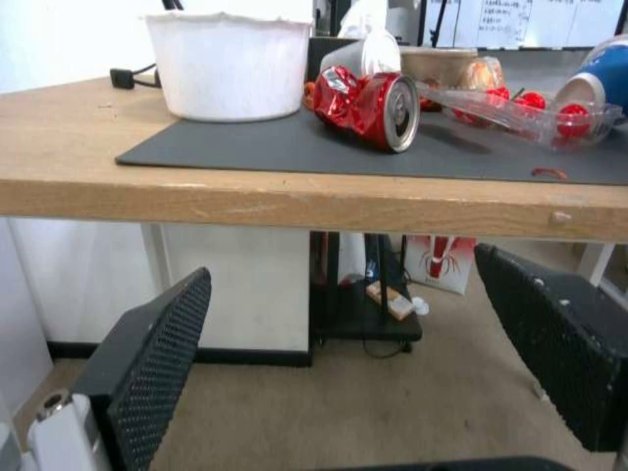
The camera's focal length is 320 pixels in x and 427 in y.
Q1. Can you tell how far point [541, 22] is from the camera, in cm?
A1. ~230.8 cm

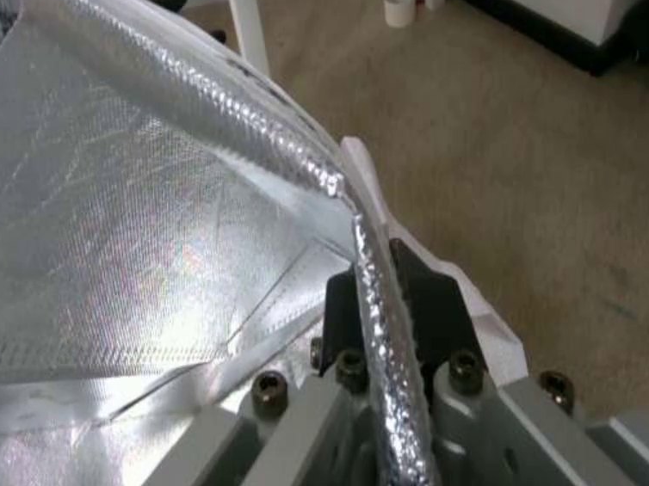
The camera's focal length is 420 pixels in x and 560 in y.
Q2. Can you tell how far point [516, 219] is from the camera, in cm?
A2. ~73.4 cm

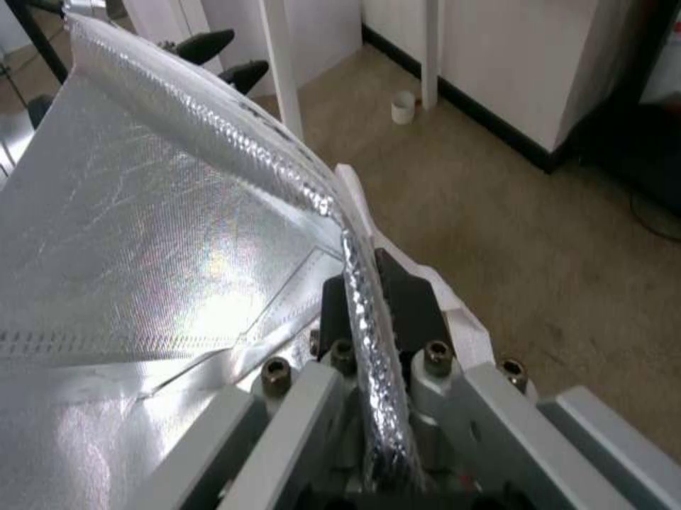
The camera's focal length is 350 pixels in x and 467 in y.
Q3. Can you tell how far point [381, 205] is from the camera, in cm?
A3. ~105.6 cm

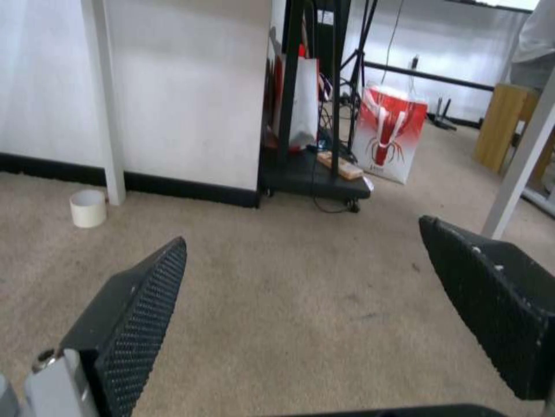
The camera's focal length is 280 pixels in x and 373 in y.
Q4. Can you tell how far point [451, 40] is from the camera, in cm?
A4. ~270.7 cm

